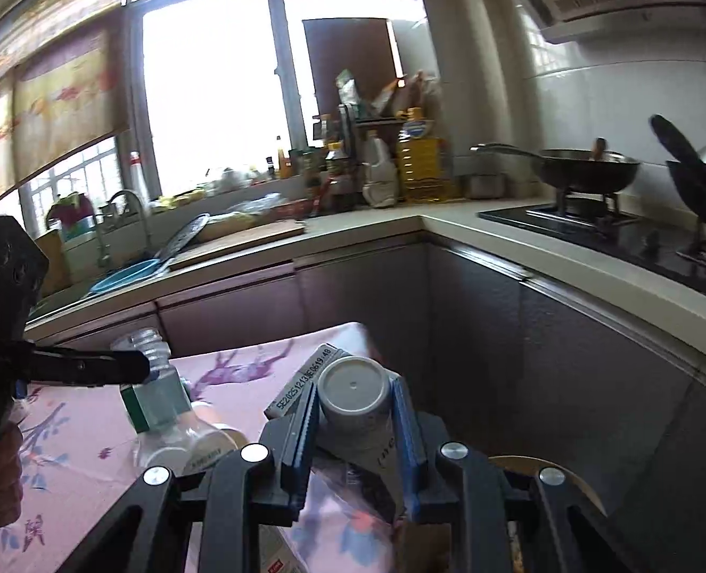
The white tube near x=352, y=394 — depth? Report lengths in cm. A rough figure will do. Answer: 11
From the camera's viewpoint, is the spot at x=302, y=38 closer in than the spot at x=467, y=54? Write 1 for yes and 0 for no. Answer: 0
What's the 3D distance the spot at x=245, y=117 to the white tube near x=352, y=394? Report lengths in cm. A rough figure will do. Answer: 144
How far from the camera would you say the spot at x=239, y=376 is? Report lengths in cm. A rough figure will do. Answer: 50
